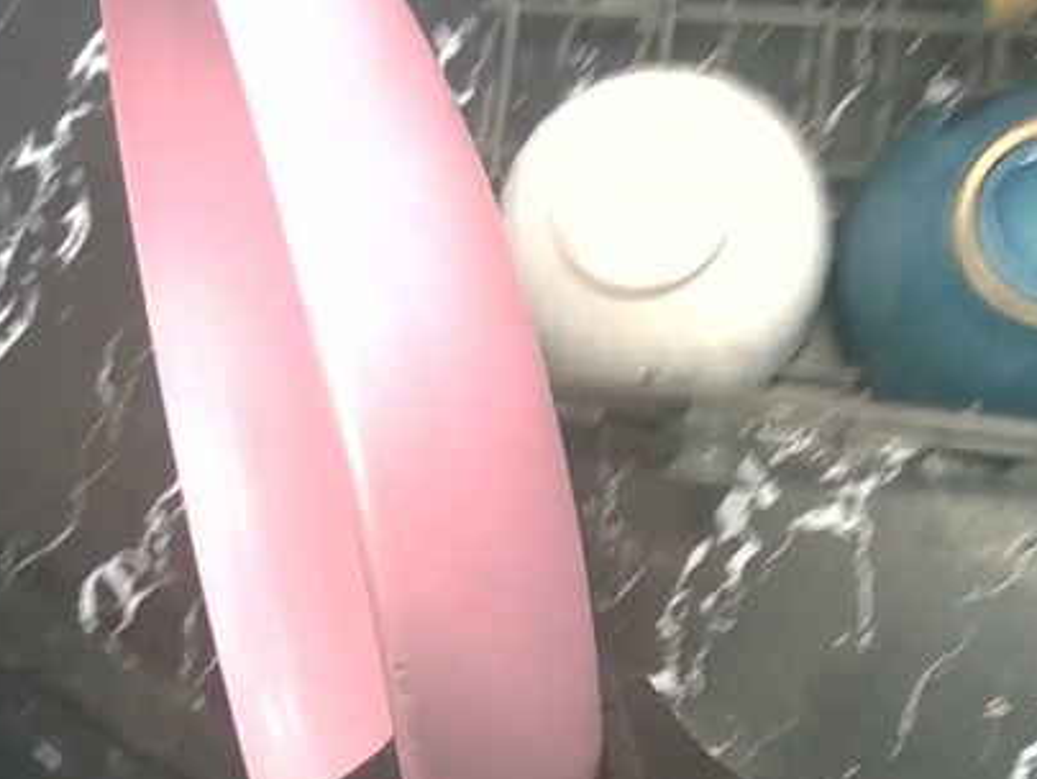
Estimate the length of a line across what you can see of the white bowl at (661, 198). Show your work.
Actual span ≈ 10.3 cm
Edge pixels: (665, 67), (665, 385)
Span in the image = 385 - 67 = 318 px
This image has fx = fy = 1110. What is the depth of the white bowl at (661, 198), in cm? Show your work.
Depth = focal length × actual span / span in the image = 1110 × 10.3 / 318 = 36.0 cm
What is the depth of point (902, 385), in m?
0.356
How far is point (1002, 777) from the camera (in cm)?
10.6
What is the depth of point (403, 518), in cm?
8.7
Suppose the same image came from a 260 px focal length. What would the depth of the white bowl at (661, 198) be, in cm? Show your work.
Depth = focal length × actual span / span in the image = 260 × 10.3 / 318 = 8.4 cm
